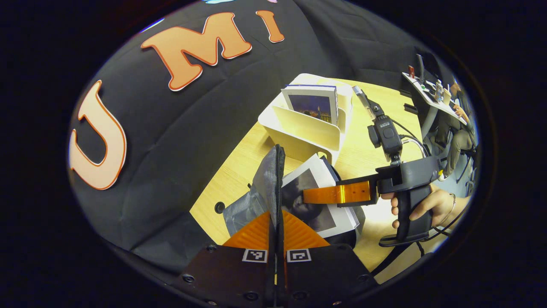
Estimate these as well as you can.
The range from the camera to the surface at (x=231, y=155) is 63 centimeters.
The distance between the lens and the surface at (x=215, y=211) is 50 centimeters.
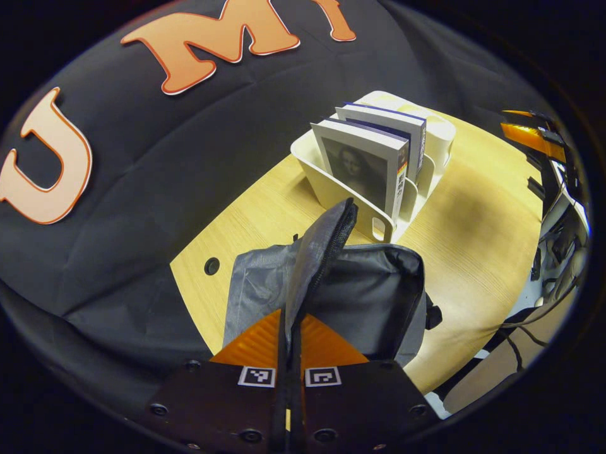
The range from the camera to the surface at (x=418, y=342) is 24 centimeters.
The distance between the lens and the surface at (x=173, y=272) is 56 centimeters.
